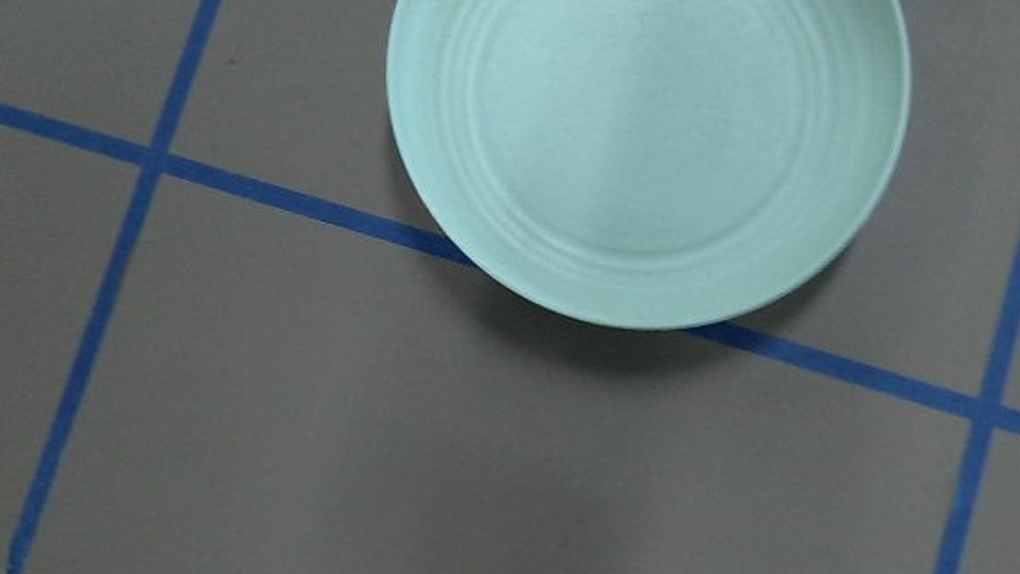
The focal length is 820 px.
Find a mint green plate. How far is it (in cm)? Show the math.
Location: (651, 140)
Opposite edges: (399, 143), (901, 143)
Size in pixels = 901 - 399 = 502 px
Physical size ≈ 22.2 cm
Distance from the camera = focal length * physical size / size in pixels = 820 * 22.2 / 502 = 36.3 cm
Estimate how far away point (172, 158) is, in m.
0.406
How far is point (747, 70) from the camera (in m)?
0.392
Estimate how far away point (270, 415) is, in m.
0.393
